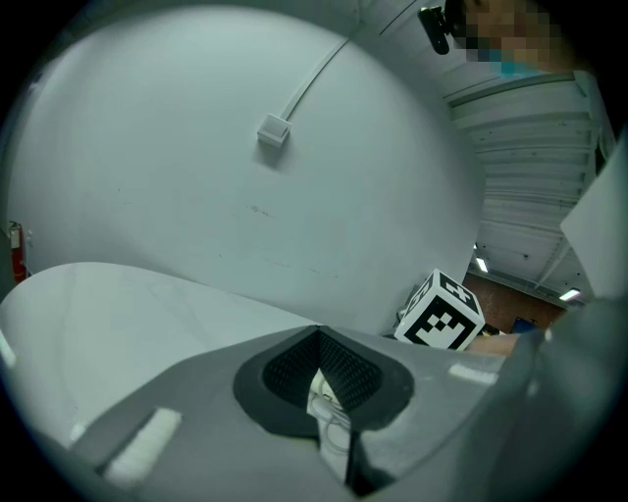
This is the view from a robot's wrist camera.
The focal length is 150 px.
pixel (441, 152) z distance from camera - 678 mm
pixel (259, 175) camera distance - 425 mm
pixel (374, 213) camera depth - 590 mm
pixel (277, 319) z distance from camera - 456 mm
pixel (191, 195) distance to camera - 368 mm
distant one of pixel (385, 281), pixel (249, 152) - Pixel (385, 281)
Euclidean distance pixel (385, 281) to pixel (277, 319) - 538 mm
